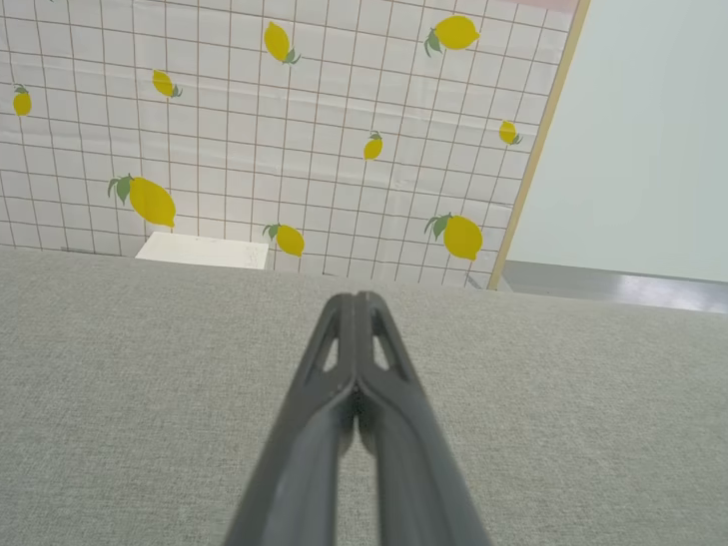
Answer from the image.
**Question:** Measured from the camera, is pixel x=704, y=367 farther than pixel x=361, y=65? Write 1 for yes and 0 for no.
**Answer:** 0

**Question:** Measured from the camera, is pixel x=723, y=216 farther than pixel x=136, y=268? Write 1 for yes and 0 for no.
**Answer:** 1

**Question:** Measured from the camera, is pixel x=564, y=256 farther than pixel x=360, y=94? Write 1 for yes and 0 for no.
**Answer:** 1

